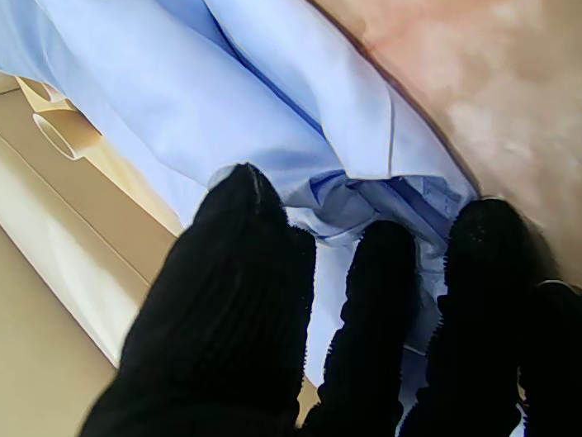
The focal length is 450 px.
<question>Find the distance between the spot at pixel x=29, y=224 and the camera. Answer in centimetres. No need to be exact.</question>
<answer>56 centimetres</answer>
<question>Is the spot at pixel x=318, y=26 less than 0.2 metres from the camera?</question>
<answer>yes</answer>
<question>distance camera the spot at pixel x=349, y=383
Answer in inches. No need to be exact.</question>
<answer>4 inches</answer>
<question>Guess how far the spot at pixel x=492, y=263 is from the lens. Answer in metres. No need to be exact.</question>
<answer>0.10 metres</answer>
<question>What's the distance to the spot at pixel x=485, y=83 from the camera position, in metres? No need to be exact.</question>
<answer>0.10 metres</answer>
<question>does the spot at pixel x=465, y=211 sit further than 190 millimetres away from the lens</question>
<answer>no</answer>
